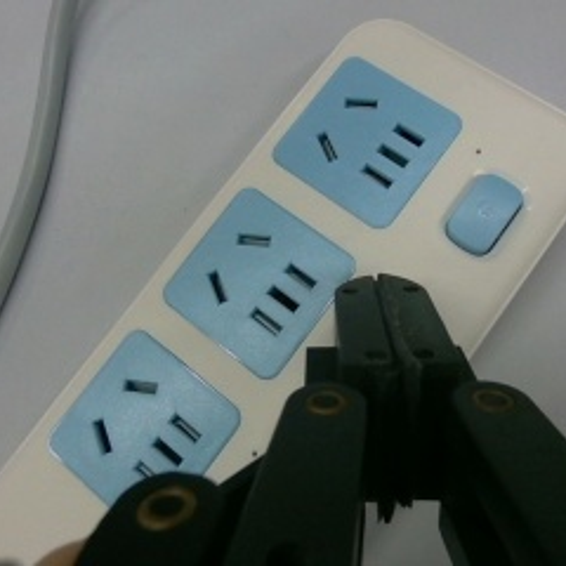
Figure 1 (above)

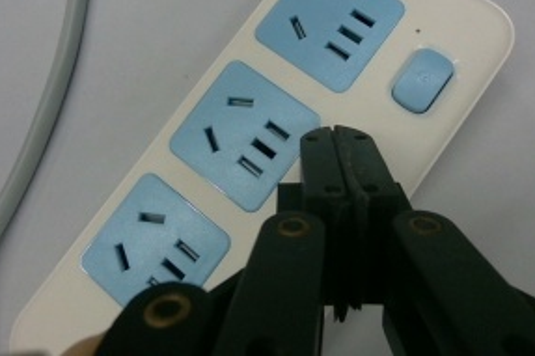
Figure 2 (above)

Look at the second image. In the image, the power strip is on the right.
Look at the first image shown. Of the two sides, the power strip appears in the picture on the right.
